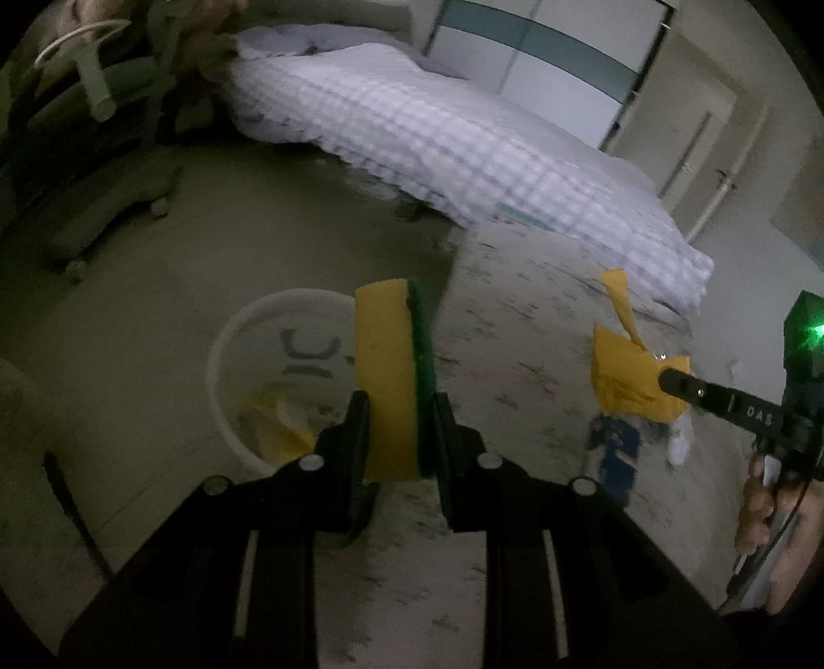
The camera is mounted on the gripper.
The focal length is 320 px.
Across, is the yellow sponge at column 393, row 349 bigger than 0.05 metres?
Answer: no
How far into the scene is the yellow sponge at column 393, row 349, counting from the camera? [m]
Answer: 0.127 metres
